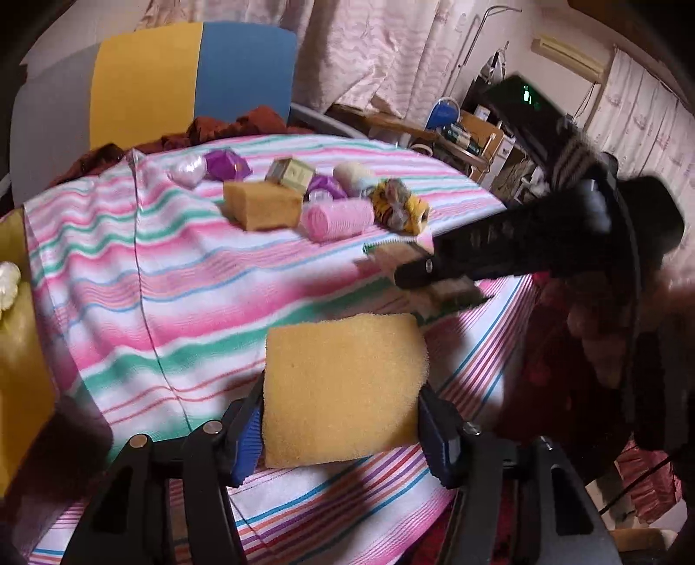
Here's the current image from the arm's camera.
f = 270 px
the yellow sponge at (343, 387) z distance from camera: 0.090m
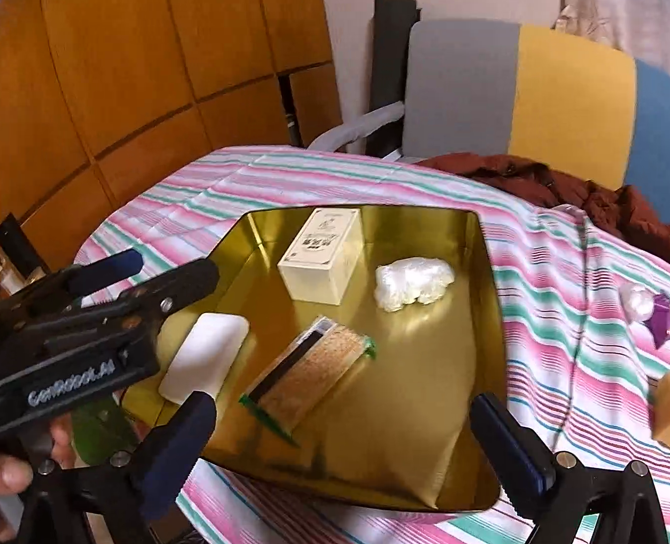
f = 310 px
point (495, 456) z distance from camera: 0.076m
